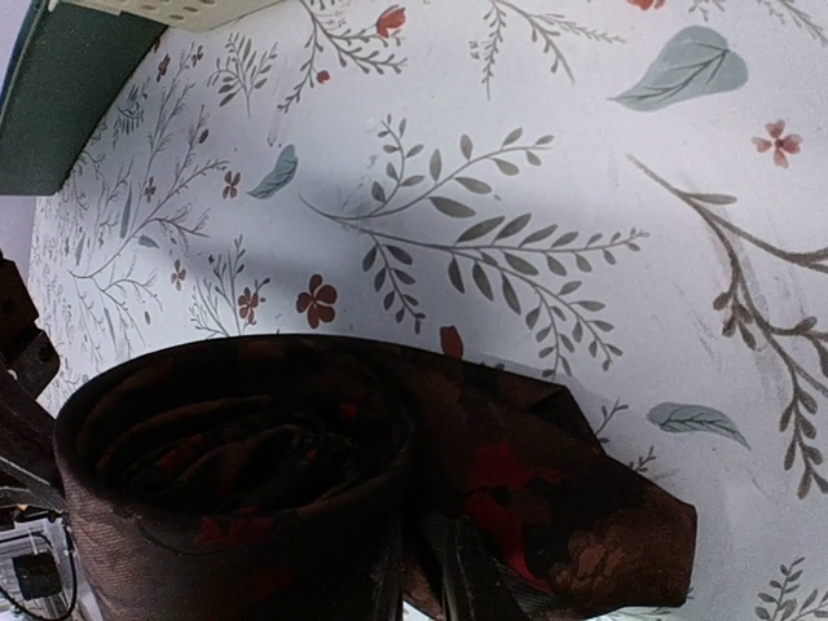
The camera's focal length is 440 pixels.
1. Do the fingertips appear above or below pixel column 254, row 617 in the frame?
above
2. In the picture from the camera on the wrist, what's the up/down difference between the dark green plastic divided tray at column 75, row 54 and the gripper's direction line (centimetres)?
up by 15.1 centimeters
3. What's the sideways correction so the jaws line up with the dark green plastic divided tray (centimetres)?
left by 21.4 centimeters
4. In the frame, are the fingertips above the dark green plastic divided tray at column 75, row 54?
no
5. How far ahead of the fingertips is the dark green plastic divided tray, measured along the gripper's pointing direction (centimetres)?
~17.6 centimeters
